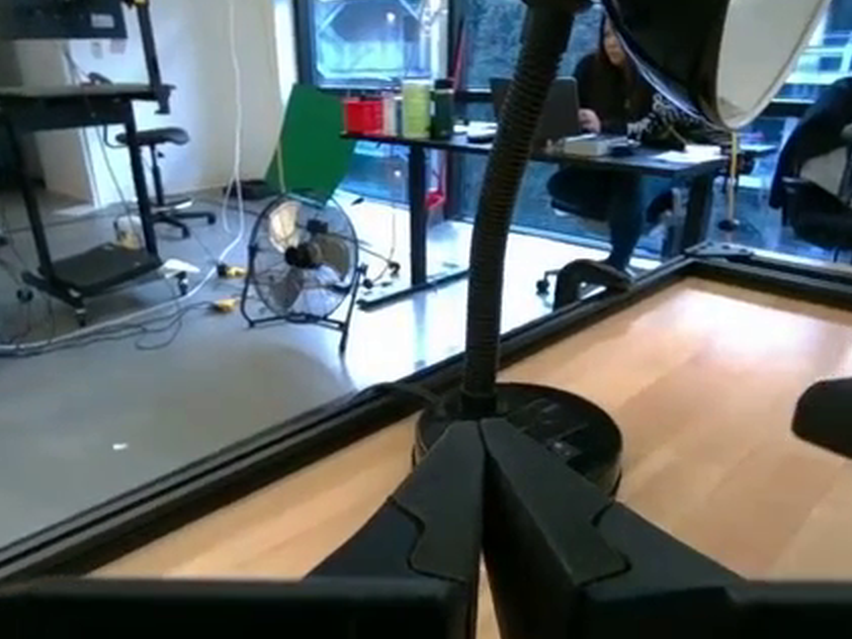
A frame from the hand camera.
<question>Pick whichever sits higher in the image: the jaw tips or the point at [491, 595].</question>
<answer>the jaw tips</answer>
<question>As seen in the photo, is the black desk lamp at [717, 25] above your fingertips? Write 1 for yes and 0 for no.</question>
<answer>1</answer>
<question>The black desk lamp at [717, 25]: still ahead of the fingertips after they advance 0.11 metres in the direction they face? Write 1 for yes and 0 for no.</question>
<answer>1</answer>
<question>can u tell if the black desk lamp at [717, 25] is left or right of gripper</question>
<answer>right</answer>
